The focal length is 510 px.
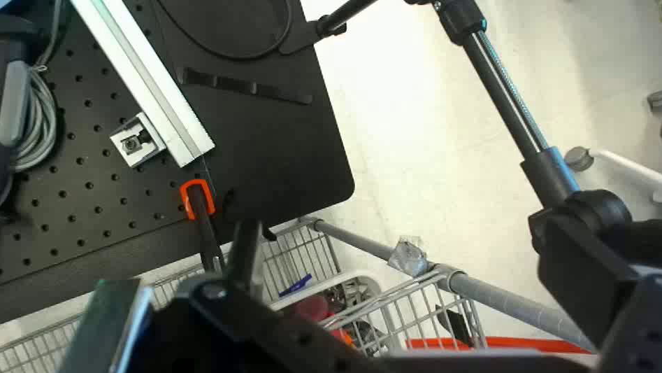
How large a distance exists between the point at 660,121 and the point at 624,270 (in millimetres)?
1965

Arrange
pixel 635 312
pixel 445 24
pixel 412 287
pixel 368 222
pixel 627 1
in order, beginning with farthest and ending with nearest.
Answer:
pixel 627 1, pixel 368 222, pixel 412 287, pixel 445 24, pixel 635 312

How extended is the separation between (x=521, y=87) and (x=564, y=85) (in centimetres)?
15.9

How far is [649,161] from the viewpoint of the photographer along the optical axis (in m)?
1.78

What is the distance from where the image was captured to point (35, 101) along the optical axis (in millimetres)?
479

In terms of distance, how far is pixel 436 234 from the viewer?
157.3 centimetres

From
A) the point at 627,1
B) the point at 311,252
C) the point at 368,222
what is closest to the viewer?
the point at 311,252

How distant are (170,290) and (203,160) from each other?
72.0cm

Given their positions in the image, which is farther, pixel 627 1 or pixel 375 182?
pixel 627 1

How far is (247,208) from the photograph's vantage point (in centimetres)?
55.3

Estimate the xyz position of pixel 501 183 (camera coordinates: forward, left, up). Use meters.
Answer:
(1.646, -0.538, 0.009)

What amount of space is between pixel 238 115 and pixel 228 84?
35mm

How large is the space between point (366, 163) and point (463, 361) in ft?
4.58

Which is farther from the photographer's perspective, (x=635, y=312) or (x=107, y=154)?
(x=107, y=154)

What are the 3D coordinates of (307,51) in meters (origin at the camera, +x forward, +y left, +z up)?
(0.573, 0.027, 0.151)

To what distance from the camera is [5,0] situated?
0.46 m

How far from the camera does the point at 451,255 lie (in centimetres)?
159.4

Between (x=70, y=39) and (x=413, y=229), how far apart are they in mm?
1190

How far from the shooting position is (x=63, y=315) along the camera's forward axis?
1.16 meters

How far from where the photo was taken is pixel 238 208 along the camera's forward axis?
0.55 m

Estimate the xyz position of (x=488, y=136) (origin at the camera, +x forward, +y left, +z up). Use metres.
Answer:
(1.617, -0.488, 0.157)

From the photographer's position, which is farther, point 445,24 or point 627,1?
point 627,1

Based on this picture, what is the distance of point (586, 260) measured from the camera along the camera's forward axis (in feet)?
0.46
